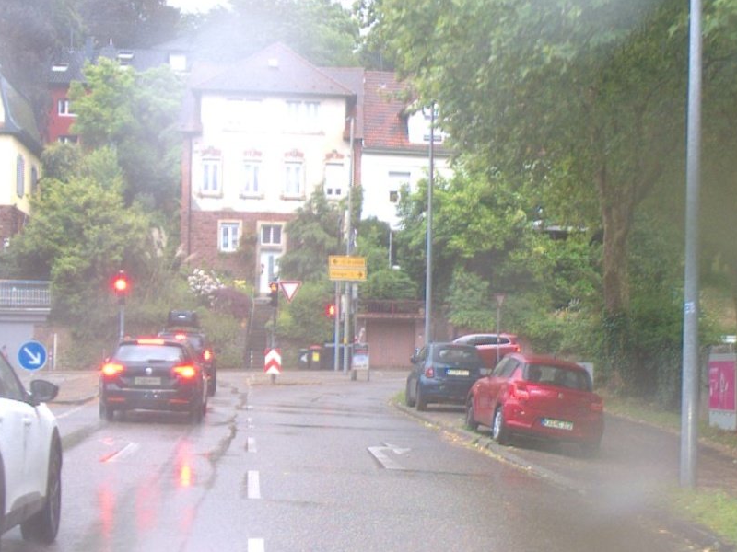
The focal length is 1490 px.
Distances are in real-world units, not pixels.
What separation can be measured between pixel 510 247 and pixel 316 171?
11969mm

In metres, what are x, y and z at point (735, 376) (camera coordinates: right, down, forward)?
(7.85, 2.05, 31.28)

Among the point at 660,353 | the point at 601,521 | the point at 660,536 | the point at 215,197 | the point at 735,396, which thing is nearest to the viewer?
the point at 660,536

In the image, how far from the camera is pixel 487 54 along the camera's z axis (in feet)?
73.1

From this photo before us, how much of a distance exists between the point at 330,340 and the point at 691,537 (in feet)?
191

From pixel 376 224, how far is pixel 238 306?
10.2 metres

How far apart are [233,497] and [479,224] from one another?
57.7 m

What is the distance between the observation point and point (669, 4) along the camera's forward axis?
24796mm

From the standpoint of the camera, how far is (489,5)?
73.3ft

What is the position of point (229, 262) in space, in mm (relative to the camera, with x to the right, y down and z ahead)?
(-7141, -665, 78106)

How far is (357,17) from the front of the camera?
3919 cm

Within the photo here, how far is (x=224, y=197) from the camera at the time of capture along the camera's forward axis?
78275mm

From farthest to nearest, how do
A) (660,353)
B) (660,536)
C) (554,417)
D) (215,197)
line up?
(215,197), (660,353), (554,417), (660,536)

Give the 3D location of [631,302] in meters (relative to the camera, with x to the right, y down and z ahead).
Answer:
(7.13, 0.68, 39.87)

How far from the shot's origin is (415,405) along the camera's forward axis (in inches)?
1404

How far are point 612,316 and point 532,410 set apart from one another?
16.4m

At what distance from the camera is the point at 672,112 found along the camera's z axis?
34872 mm

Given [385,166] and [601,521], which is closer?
[601,521]

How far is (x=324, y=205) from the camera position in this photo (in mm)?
75279

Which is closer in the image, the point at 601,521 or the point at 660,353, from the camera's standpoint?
the point at 601,521

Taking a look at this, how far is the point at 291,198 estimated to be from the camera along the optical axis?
78572mm

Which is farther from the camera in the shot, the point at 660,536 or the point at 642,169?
the point at 642,169

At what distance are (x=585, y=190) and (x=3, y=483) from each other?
3880 centimetres
